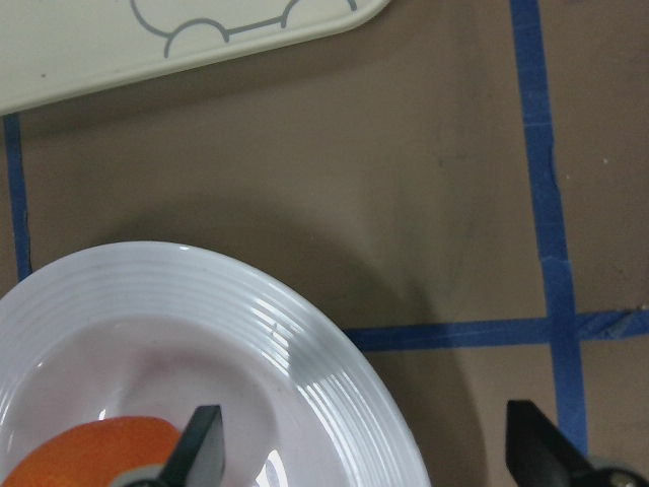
- Do we move right or left to line up with the orange?
= left
- Am I, at my fingertips, closer than 2 inches to the plate at pixel (x=154, y=329)? Reply YES or NO.
= NO
